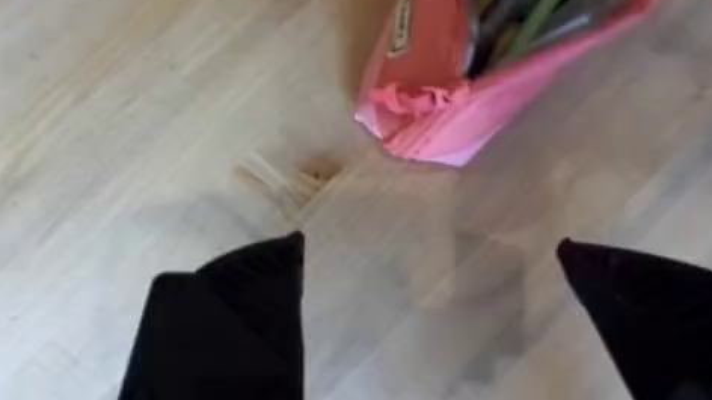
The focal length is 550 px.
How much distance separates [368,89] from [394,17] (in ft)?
0.134

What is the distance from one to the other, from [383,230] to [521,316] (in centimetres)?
9.8

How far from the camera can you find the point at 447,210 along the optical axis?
341mm

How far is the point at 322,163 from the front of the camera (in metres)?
0.333

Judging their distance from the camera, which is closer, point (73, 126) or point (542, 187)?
point (73, 126)

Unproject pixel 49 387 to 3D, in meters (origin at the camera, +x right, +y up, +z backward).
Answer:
(-0.176, -0.107, -0.298)

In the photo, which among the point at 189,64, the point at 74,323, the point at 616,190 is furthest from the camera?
the point at 616,190

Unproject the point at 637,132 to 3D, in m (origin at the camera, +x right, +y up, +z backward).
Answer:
(0.174, 0.042, -0.362)

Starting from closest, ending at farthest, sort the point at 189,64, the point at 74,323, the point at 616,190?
1. the point at 74,323
2. the point at 189,64
3. the point at 616,190

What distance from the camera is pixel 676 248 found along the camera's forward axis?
1.177ft

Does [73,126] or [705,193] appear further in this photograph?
[705,193]

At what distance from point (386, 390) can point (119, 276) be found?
171 millimetres

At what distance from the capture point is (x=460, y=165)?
1.122 feet

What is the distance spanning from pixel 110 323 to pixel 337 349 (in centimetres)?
13.3

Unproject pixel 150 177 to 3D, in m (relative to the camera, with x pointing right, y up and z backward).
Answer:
(-0.123, 0.014, -0.318)

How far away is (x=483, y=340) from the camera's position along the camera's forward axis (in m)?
0.337

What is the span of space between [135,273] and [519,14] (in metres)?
0.255

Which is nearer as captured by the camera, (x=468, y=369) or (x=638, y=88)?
(x=468, y=369)

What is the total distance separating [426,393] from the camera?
1.078ft

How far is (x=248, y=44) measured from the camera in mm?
335

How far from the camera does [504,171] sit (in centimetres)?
34.8

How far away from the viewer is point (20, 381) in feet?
0.971

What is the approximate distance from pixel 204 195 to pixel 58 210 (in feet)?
0.282
